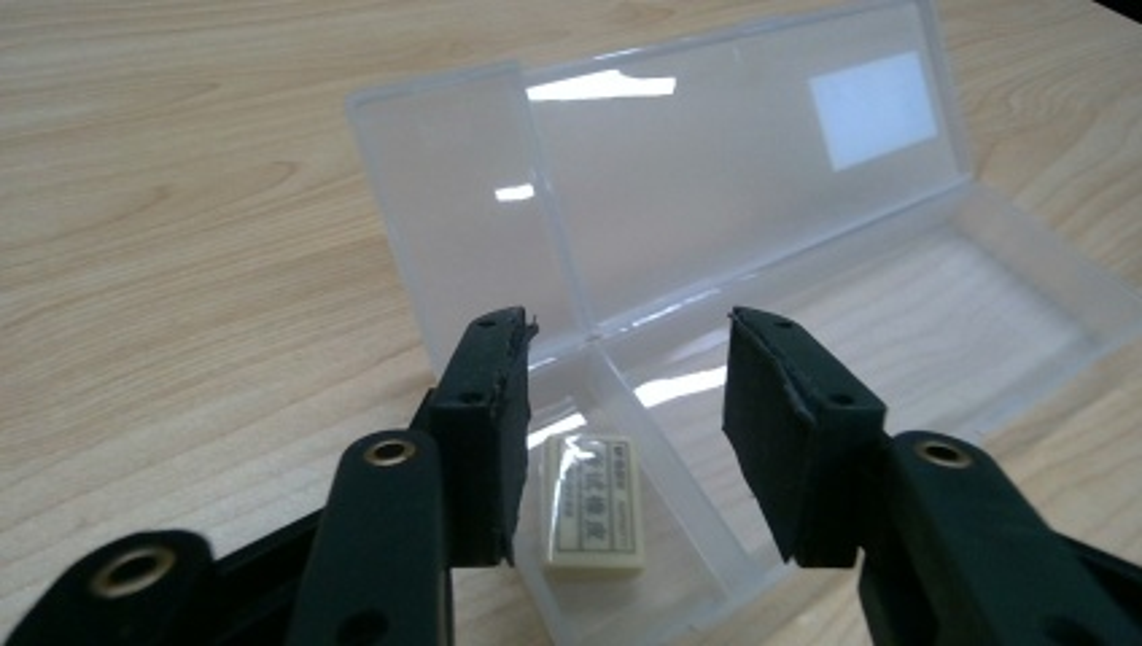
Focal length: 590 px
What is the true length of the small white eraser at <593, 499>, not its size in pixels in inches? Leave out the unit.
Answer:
1.3
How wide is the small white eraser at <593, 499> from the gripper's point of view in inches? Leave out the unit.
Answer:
0.9
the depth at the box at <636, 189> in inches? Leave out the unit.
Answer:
6.5
